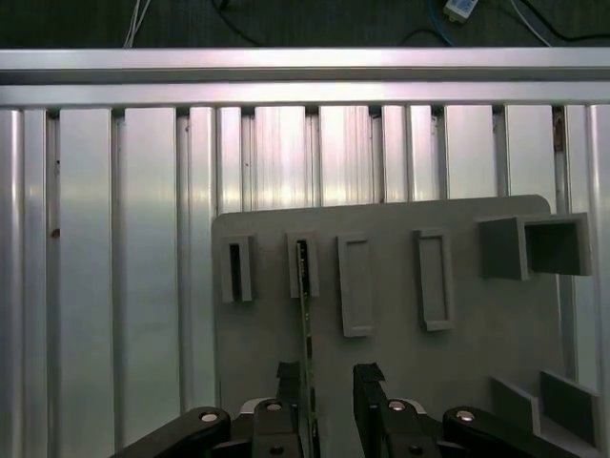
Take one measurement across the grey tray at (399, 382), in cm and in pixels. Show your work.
Real size ~ 20.8 cm
Edges: (216, 339), (558, 319)
Size in pixels = sqrt((558 - 216)**2 + (339 - 319)**2) = 343 px
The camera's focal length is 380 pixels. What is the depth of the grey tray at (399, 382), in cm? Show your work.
Depth = focal length * real size / size in pixels = 380 * 20.8 / 343 = 23.0 cm
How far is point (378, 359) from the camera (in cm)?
22.3
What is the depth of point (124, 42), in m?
1.063
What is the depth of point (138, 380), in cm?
22.6
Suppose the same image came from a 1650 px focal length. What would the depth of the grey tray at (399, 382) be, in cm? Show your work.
Depth = focal length * real size / size in pixels = 1650 * 20.8 / 343 = 100.1 cm
